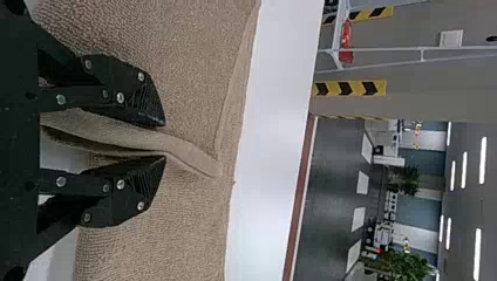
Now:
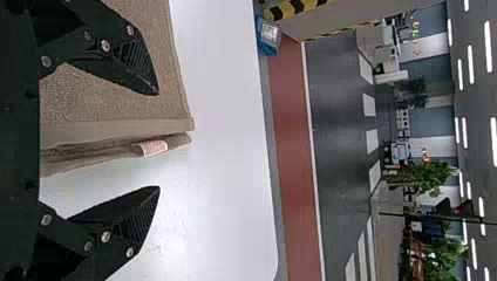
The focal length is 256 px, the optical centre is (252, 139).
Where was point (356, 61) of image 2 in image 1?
[360, 139]
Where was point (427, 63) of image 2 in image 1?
[423, 156]
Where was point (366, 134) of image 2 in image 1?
[354, 211]
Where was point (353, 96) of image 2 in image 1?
[350, 172]
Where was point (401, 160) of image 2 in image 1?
[382, 245]
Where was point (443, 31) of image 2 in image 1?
[443, 130]
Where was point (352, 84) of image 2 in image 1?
[351, 160]
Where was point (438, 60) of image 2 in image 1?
[434, 155]
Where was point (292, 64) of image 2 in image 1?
hidden
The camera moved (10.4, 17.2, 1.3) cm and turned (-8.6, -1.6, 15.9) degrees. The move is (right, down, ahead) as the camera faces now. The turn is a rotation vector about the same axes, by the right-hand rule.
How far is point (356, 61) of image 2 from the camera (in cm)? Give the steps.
In image 1: (360, 139)
Lens distortion: small
Corrected for the turn = (360, 139) rotated by (8.6, 1.6, -15.9) degrees = (361, 69)
Parallax in y = 69 - 61 = 8 px, too small to triangulate
Depth by eye ~ 573.8 cm
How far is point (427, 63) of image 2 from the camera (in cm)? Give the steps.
In image 1: (423, 156)
Lens distortion: small
Corrected for the turn = (423, 156) rotated by (8.6, 1.6, -15.9) degrees = (429, 68)
Parallax in y = 68 - 63 = 5 px, too small to triangulate
Depth by eye ~ 1086.2 cm
